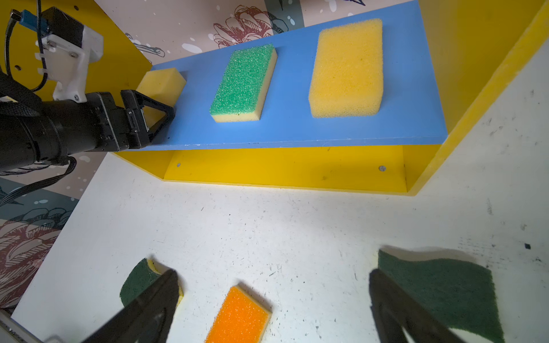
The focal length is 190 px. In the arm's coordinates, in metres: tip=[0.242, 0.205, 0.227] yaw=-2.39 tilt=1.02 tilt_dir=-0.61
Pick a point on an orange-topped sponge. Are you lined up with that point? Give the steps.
Orange-topped sponge: at (240, 314)
Where the gripper would land if lowered vertically: (320, 283)
Gap right in the image ≈ -0.112 m
Gap up in the image ≈ -0.035 m
Image right, in the arm's axes = (cos(yaw), sin(yaw)) = (cos(-2.39), sin(-2.39)) = (-0.731, -0.683)
Image up, in the arm's axes = (-sin(yaw), cos(yaw)) = (0.683, -0.731)
Move = gap right × image right + gap up × image up = -0.112 × (-0.731, -0.683) + (-0.035) × (0.683, -0.731) = (0.058, 0.102) m
New position = tip + move = (0.242, 0.205) + (0.058, 0.102) = (0.300, 0.307) m
Distance to move = √(0.058² + 0.102²) = 0.117 m
Lined up (within 0.02 m)? 0.117 ≥ 0.02, so no
